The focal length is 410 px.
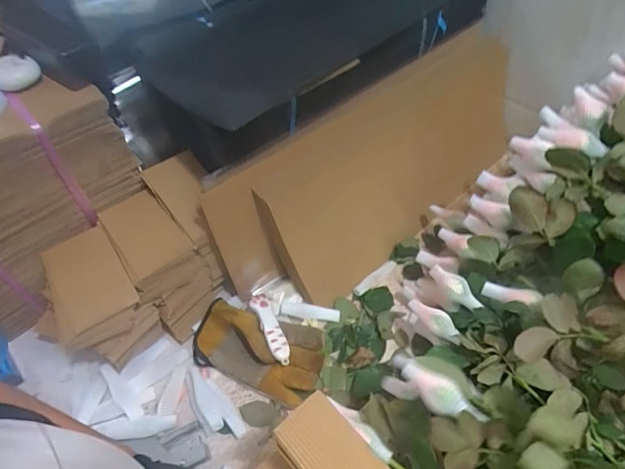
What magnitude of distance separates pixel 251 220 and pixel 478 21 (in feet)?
1.82

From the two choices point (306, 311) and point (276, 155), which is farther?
point (306, 311)

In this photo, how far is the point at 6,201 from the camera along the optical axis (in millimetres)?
483

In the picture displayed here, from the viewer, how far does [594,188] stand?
0.51 meters

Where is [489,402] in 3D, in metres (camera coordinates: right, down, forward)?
(0.173, 0.164, 0.401)

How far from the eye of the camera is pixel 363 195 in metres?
0.67

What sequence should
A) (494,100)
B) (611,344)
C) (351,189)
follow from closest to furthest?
(611,344)
(351,189)
(494,100)

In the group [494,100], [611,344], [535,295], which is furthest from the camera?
[494,100]

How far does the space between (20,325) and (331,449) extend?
0.52 meters

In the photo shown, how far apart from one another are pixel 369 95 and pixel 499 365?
40.6cm

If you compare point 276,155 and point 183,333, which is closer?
point 276,155

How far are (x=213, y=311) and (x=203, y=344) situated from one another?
5.4cm

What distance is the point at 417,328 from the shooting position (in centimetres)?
61.9

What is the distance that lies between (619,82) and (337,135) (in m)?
0.39

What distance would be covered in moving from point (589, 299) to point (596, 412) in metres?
0.13

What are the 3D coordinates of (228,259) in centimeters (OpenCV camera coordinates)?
(-13.9, 4.2, 67.5)

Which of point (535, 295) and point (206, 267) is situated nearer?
point (535, 295)

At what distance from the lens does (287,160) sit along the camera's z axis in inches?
21.51

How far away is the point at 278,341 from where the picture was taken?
57.8cm

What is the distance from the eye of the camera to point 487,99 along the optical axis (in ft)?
2.73

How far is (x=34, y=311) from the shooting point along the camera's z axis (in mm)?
621

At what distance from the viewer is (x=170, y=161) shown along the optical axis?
0.61m

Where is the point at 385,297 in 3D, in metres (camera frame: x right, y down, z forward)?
(0.118, 0.101, 0.663)
